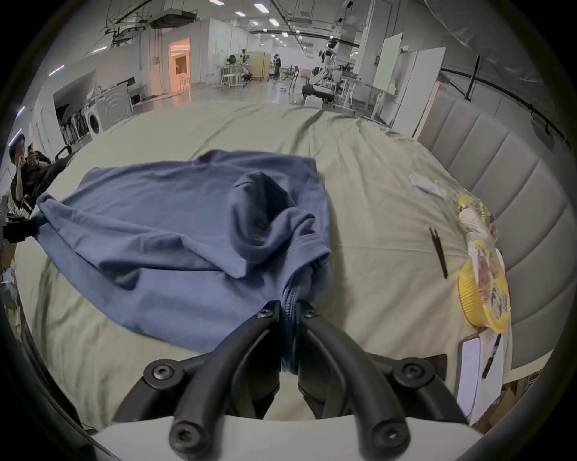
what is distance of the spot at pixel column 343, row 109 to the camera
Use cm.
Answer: Seen from the camera, the spot at pixel column 343, row 109 lies at a depth of 281.5 centimeters.
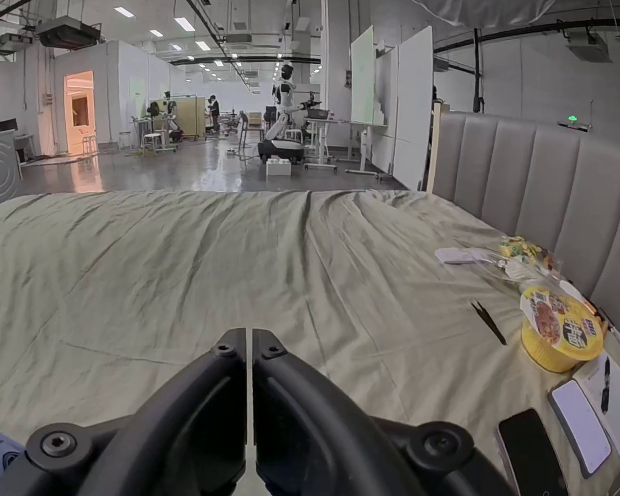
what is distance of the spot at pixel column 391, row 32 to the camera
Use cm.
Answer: Seen from the camera, the spot at pixel column 391, row 32 lies at a depth of 585.9 centimeters.
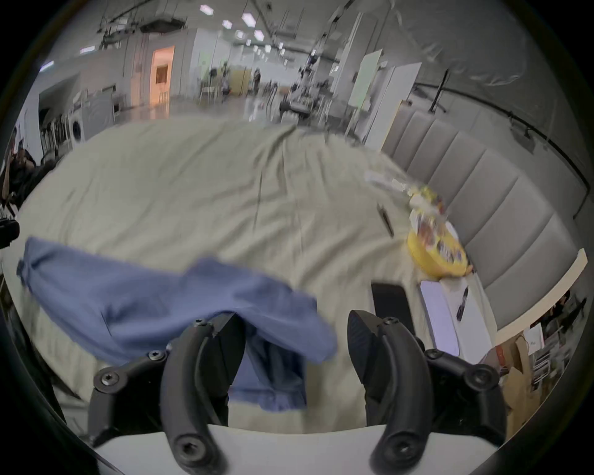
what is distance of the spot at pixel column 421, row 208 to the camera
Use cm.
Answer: Seen from the camera, the spot at pixel column 421, row 208 lies at a depth of 41.4 centimeters.
